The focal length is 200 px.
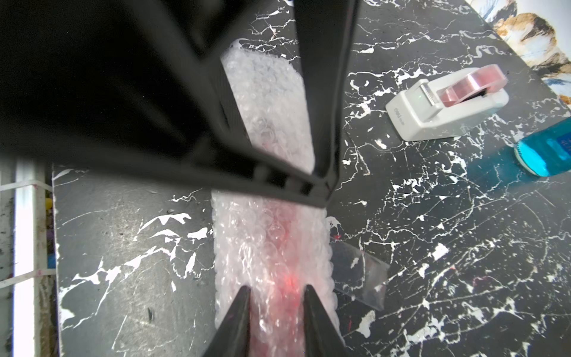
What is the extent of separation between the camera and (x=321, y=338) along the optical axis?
64mm

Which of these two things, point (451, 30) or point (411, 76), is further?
point (451, 30)

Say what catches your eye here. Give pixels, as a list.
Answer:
- wrapped bottle (272, 235)

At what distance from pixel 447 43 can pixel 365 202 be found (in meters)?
0.326

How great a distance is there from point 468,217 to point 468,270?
0.052 meters

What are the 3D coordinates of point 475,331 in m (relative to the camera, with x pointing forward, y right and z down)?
(0.168, 0.167, 0.119)

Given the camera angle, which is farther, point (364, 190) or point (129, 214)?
point (364, 190)

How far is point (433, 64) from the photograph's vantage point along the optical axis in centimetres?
29.3

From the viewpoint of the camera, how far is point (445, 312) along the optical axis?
16.8 centimetres

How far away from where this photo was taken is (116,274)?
0.430ft

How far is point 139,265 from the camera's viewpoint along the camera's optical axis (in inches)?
5.33

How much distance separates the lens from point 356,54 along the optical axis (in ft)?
0.864

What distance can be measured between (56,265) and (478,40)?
0.607 meters

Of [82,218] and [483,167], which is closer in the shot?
[82,218]

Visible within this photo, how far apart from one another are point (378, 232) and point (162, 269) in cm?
17.6

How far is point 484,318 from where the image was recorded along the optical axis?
0.173m

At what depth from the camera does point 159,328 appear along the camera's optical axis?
126 mm

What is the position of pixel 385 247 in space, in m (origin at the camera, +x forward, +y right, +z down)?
(0.177, 0.096, 0.056)
